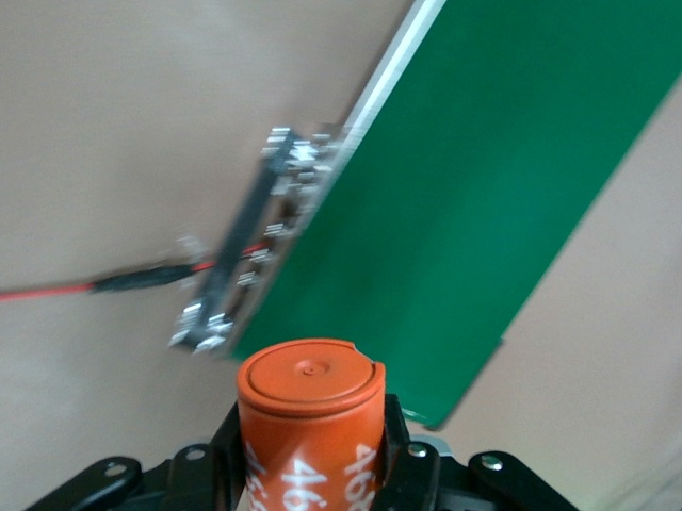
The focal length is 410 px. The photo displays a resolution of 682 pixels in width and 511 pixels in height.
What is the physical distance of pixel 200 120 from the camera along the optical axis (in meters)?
0.232

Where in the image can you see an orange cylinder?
[310,416]

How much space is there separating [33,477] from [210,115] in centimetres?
26.6

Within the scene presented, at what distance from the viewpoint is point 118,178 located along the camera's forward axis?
0.754 feet

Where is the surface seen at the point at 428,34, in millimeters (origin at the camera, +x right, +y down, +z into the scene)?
(38, -102, 185)

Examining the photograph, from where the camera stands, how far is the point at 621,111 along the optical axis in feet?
0.744

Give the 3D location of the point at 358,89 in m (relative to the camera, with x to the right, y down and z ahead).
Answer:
(0.009, -0.105, 0.252)

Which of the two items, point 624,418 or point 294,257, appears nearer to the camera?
point 294,257

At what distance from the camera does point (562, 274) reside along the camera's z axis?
35.4 centimetres

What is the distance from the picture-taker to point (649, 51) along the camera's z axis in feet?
0.720

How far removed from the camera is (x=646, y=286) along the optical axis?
1.285ft

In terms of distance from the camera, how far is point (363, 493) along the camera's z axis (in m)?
0.117

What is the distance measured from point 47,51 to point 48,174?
6.1 cm

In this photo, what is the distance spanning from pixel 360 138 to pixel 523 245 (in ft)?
0.384

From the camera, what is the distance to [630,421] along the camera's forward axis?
458 mm

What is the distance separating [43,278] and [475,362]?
0.262 metres

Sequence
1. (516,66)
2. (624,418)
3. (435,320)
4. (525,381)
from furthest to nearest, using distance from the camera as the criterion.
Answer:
(624,418), (525,381), (435,320), (516,66)
